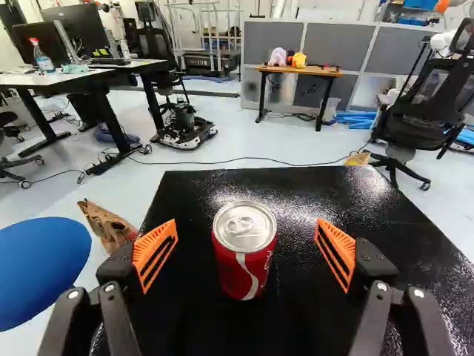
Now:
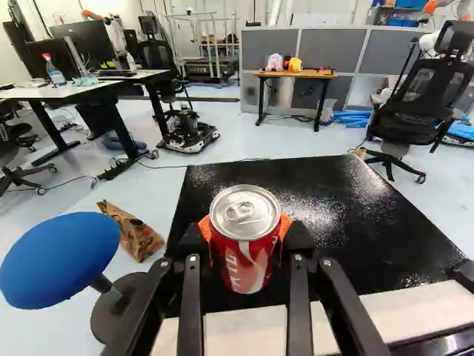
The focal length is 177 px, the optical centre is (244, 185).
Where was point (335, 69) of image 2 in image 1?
[341, 66]
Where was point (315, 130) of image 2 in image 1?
[317, 129]
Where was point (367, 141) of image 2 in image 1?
[371, 143]
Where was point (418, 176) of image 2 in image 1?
[423, 183]
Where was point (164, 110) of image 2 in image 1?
[160, 102]
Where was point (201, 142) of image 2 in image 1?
[197, 138]
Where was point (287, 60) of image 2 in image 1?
[291, 55]
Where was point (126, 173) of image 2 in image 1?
[116, 169]
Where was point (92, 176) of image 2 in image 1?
[80, 170]
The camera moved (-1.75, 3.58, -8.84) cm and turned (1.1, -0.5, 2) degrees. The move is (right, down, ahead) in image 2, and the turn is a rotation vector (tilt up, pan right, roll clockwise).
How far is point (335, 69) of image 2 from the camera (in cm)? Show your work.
In image 1: (341, 66)
Lens distortion: small
Without the rotation = (341, 66) rotated by (-1.1, 0.5, -2) degrees = (338, 67)
Parallax in x = 338 − 335 = 3 px, too small to triangulate
Estimated depth ≈ 249.3 cm
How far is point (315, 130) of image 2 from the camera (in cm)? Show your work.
In image 1: (317, 129)
Lens distortion: small
Without the rotation = (317, 129) rotated by (-1.1, 0.5, -2) degrees = (316, 130)
Parallax in x = 316 − 315 = 1 px, too small to triangulate
Estimated depth ≈ 255.2 cm
